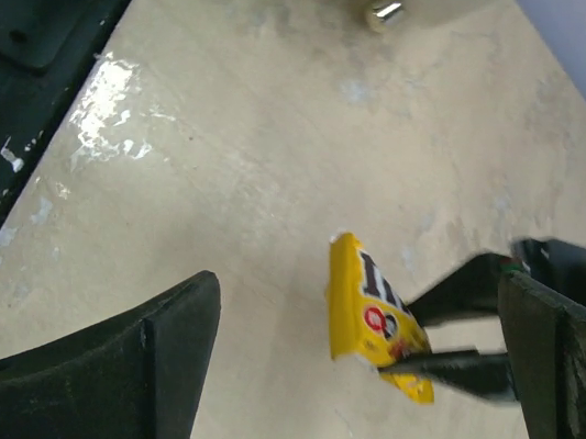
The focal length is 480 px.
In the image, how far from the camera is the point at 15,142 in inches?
9.12

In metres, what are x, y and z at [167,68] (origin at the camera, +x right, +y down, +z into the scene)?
(-0.067, -0.082, 0.274)

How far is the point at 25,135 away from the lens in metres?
0.23

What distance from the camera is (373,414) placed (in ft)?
1.13

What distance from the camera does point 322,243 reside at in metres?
0.33

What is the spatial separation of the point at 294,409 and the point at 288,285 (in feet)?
0.26

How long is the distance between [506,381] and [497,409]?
0.29 m

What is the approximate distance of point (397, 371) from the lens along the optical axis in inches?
9.14

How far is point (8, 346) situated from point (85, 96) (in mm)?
121

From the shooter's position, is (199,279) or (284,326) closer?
(199,279)

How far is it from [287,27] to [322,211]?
12.3 cm

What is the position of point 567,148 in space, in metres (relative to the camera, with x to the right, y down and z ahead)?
(0.337, -0.088, 0.544)

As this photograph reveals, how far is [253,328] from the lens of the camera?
29.5 centimetres

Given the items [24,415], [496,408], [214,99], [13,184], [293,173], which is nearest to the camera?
[24,415]

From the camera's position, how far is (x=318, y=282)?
323 mm

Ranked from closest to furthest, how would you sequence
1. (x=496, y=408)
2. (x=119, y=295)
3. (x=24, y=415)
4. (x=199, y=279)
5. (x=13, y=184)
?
(x=24, y=415) < (x=199, y=279) < (x=13, y=184) < (x=119, y=295) < (x=496, y=408)

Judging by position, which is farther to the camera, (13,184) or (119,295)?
(119,295)

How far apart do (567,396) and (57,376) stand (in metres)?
0.09

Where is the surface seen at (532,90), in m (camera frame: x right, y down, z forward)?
(0.266, -0.144, 0.499)

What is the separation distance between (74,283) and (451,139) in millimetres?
313

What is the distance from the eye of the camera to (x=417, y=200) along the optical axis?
0.38 metres

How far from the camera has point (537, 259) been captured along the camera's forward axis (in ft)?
0.65

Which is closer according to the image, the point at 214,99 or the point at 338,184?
the point at 214,99
